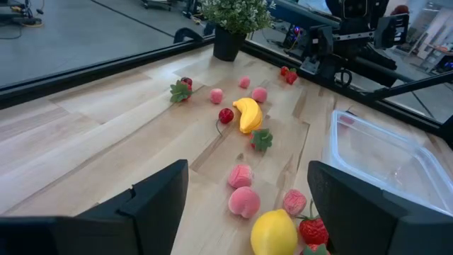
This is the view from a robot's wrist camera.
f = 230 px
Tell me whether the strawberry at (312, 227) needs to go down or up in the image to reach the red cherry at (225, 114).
Up
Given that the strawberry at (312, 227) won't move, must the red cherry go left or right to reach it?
Right
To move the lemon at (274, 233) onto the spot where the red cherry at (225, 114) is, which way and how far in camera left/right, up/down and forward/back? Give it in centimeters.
Left 4.4cm, up 11.1cm, forward 14.8cm
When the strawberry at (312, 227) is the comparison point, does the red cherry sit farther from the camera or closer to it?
Farther
